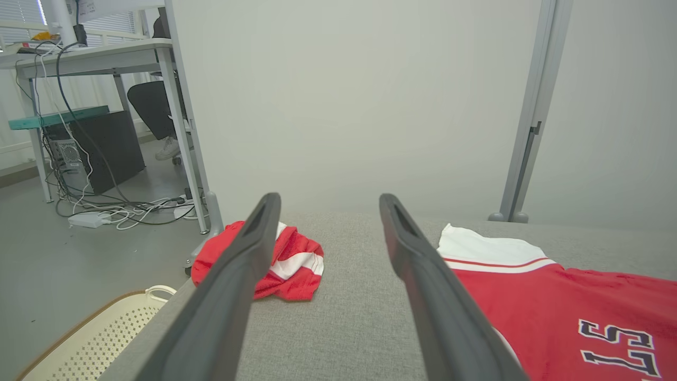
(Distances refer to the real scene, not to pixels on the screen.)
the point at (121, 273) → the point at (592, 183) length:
154.4 cm.
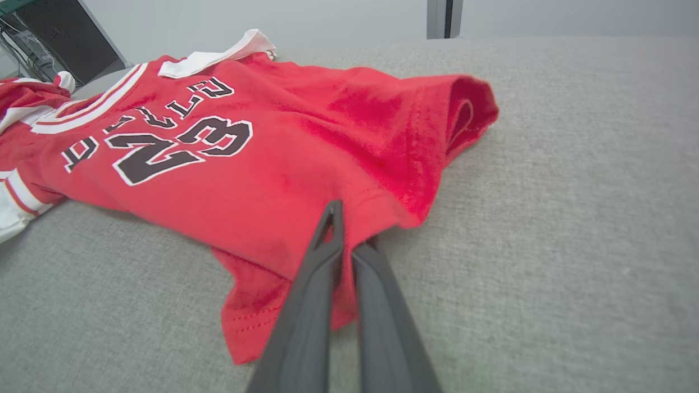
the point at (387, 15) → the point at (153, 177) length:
54.9 cm.
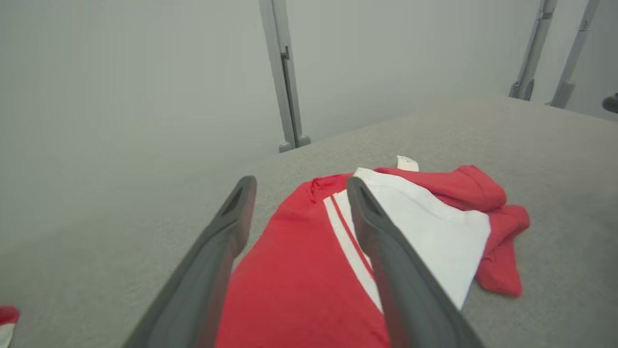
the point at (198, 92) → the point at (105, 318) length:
49.5 cm.
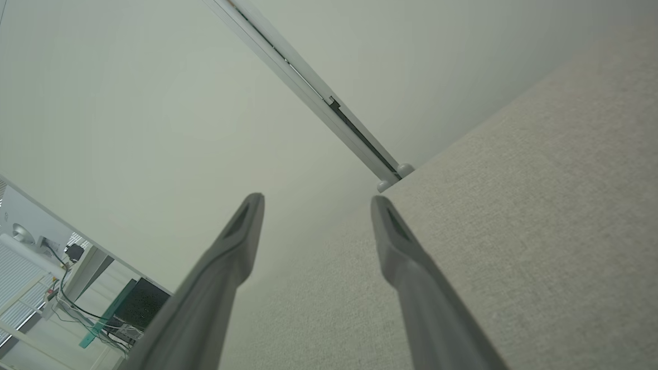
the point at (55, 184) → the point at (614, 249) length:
130.8 cm.
